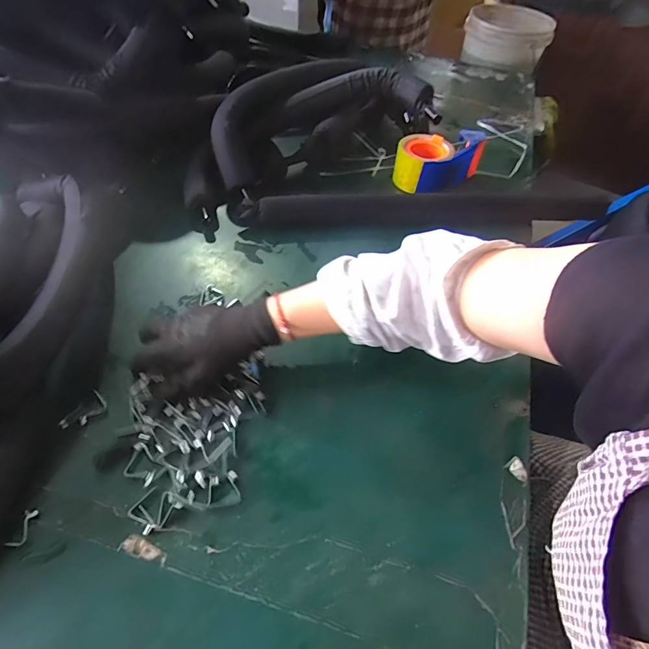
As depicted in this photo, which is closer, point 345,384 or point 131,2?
point 345,384

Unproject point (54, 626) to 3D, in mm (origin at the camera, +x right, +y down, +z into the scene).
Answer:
(-210, 235, 315)

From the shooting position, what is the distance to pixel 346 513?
37.7cm

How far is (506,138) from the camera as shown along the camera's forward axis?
0.886 m

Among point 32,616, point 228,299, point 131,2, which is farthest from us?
point 131,2

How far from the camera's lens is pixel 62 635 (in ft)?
1.026

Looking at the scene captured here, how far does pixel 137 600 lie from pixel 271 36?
1.330 m

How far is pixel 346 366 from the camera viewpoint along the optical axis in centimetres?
47.2

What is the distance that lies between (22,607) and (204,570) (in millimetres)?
141

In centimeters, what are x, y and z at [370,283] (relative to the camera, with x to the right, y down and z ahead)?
(4.4, -3.9, 38.8)

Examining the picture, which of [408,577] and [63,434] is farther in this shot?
[63,434]

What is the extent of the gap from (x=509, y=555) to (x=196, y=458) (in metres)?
0.300

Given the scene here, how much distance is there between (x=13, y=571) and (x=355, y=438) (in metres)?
0.313

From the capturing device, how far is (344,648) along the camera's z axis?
0.314 meters

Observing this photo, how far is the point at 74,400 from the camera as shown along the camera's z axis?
42.2 centimetres

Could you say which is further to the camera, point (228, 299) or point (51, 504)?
point (228, 299)

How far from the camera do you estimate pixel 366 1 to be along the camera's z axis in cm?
117.2

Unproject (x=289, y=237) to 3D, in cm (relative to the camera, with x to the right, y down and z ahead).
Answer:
(-5.3, -13.3, 61.7)

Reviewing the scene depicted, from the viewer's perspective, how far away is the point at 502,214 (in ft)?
2.194

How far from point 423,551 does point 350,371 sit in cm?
19.2

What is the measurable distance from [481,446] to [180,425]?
31.5cm

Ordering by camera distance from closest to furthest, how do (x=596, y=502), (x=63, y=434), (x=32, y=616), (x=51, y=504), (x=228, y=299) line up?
(x=596, y=502), (x=32, y=616), (x=51, y=504), (x=63, y=434), (x=228, y=299)

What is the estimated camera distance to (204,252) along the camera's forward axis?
23.48 inches
